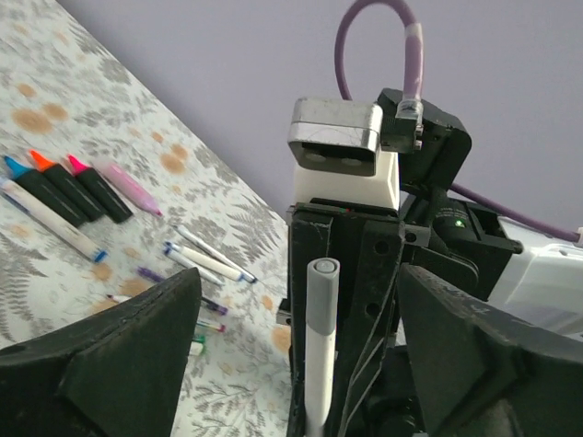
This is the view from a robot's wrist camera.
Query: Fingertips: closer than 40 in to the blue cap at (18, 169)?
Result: yes
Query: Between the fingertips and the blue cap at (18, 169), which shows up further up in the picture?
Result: the blue cap at (18, 169)
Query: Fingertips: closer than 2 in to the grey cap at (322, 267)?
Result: yes
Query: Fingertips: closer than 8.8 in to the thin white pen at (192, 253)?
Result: no
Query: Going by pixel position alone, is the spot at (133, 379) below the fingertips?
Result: yes
